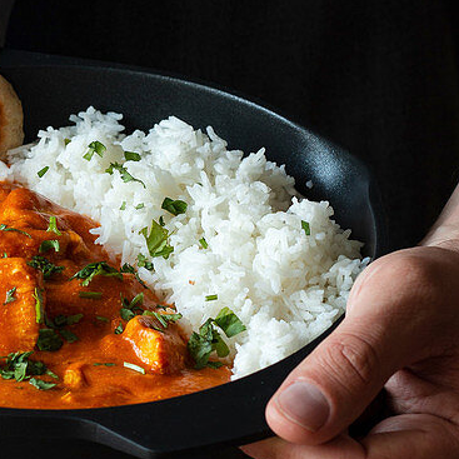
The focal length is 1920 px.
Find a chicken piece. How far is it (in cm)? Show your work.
Position in the image: (6, 305)
Edge pixels: (3, 259), (9, 353)
Apparent size = √((9 - 3)² + (353 - 259)²) = 94 px
Actual size ≈ 3.8 cm
Depth = focal length · actual size / apparent size = 1920 · 3.8 / 94 = 77.6 cm
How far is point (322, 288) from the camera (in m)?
0.816
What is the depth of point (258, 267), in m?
0.820
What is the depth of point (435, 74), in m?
1.231
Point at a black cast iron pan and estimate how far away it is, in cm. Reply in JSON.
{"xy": [61, 435], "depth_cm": 69.8}
